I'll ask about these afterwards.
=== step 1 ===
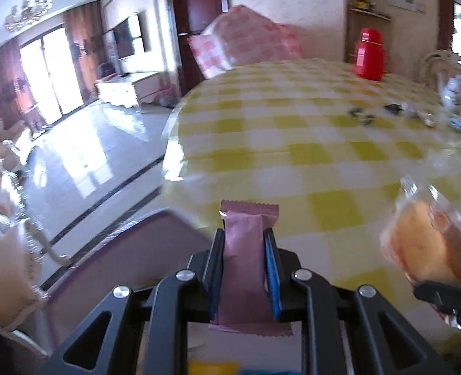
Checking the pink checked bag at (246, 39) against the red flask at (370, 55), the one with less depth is the red flask.
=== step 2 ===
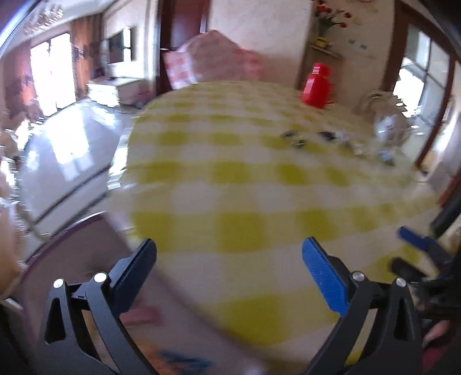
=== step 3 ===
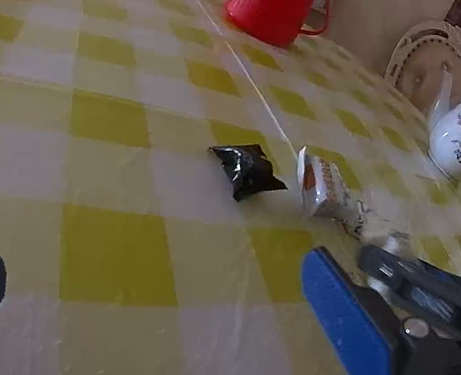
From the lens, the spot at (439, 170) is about 56.2 centimeters away.
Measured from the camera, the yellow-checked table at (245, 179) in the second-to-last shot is 28.8 centimeters away.
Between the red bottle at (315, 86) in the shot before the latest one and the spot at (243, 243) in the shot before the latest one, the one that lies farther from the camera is the red bottle at (315, 86) in the shot before the latest one.
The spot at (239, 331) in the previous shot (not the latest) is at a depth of 13.4 centimeters.
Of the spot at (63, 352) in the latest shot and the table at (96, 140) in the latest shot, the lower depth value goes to the spot at (63, 352) in the latest shot.
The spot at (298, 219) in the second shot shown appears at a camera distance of 24.0 centimeters.
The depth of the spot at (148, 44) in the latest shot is 36.1 centimeters.
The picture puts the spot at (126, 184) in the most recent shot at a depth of 20.4 centimeters.
